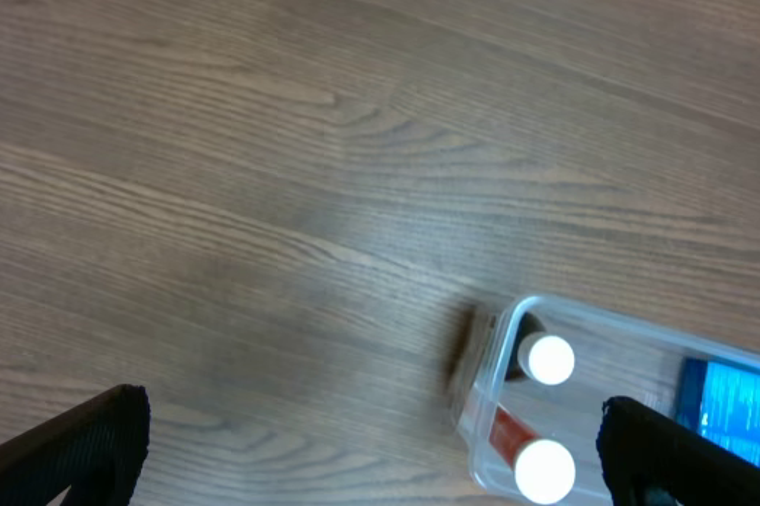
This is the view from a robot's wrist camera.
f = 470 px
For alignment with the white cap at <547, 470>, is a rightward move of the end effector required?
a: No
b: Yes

b

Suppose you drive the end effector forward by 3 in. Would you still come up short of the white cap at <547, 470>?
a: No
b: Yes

b

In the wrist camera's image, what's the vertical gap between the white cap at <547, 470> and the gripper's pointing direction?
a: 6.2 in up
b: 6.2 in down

b

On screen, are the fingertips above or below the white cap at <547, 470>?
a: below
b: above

b

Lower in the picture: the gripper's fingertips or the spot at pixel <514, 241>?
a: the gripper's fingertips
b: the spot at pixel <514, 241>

a

